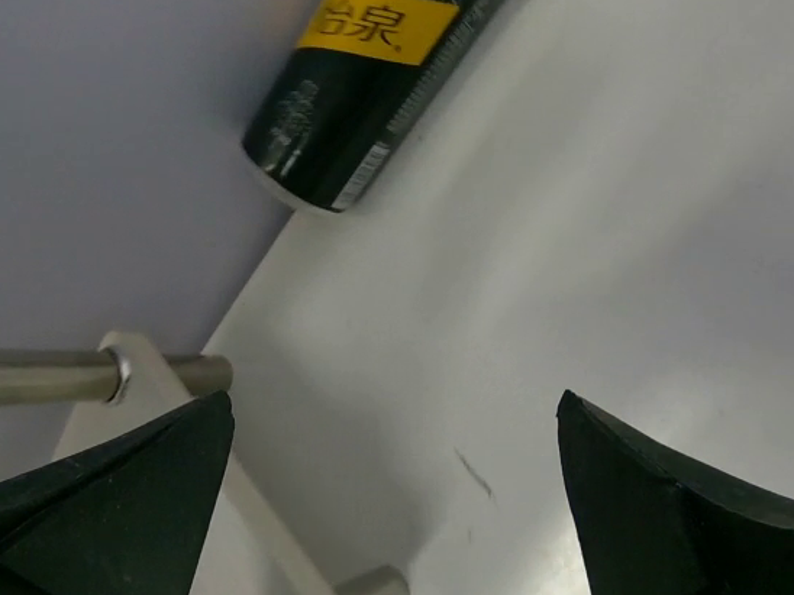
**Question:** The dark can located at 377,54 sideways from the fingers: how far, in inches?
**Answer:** Left by 0.4 inches

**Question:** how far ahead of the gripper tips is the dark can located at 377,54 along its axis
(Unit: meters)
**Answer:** Roughly 0.149 meters

